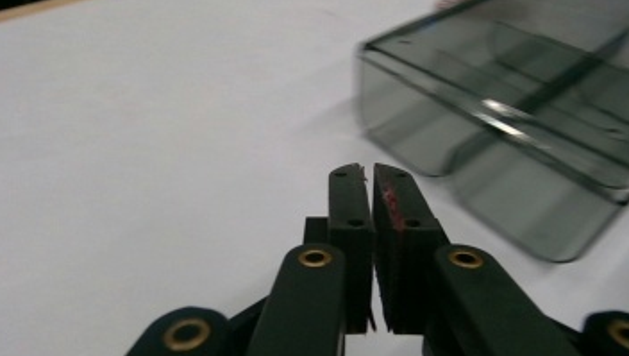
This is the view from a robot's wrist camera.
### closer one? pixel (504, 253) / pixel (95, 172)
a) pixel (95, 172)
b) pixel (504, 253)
b

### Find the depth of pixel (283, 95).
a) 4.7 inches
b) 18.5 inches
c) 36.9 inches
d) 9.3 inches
d

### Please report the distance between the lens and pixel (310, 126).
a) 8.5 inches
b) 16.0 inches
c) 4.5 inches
a

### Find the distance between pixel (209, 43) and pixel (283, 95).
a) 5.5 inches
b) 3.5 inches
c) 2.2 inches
b

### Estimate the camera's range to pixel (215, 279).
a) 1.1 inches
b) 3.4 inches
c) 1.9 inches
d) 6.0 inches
d

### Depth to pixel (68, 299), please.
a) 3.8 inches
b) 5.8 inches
b

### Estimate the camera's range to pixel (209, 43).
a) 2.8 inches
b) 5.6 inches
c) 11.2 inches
c

